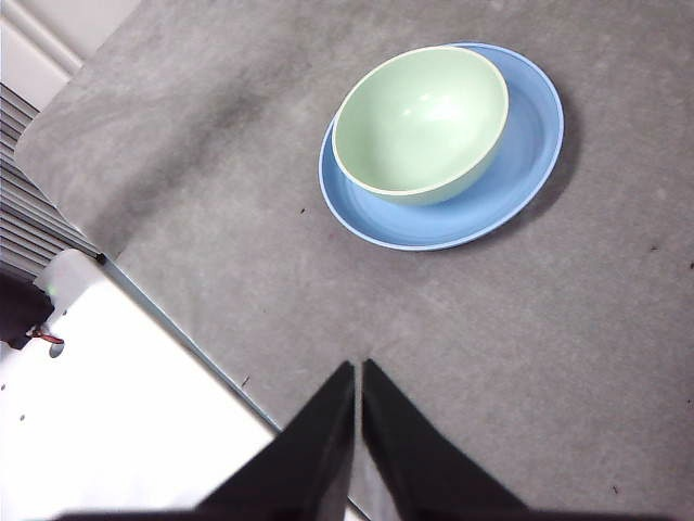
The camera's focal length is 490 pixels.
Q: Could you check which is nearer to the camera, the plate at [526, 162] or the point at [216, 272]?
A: plate at [526, 162]
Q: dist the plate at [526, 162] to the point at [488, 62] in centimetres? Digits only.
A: 8.0
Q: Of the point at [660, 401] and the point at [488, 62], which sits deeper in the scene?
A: point at [488, 62]
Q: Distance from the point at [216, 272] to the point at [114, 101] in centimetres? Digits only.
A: 33.4
